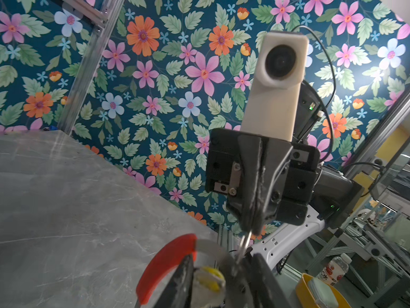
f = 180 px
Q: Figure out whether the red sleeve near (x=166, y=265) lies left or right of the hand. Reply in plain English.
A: For the red sleeve near (x=166, y=265), it's left.
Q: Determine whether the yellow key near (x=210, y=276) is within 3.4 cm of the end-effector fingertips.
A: yes
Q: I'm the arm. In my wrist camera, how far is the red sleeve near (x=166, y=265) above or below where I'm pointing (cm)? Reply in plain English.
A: 1.5 cm down in the tool frame.
